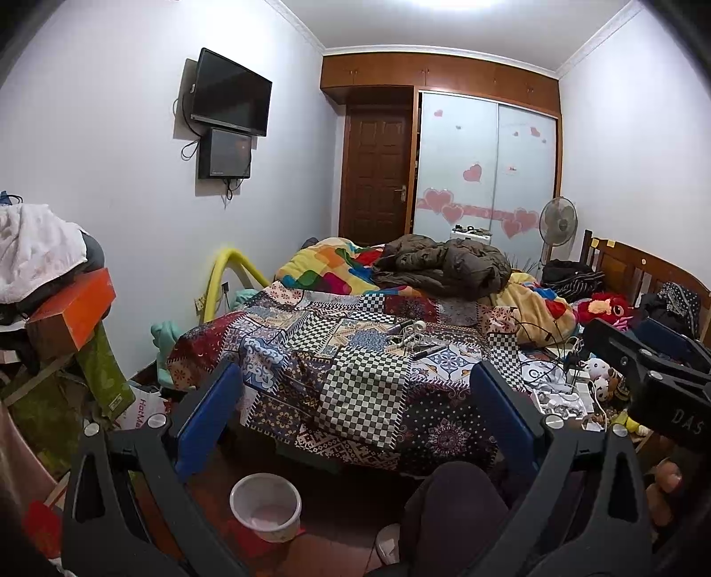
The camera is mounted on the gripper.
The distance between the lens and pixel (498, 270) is ninety-four centimetres.
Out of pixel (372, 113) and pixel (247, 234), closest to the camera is pixel (247, 234).
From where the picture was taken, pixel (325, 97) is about two hundred forty-eight centimetres away.
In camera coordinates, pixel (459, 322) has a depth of ninety-three centimetres.
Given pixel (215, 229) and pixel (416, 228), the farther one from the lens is pixel (416, 228).
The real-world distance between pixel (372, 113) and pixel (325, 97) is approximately sixty-five centimetres.
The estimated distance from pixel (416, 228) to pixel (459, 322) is one hundred seventy-nine centimetres.
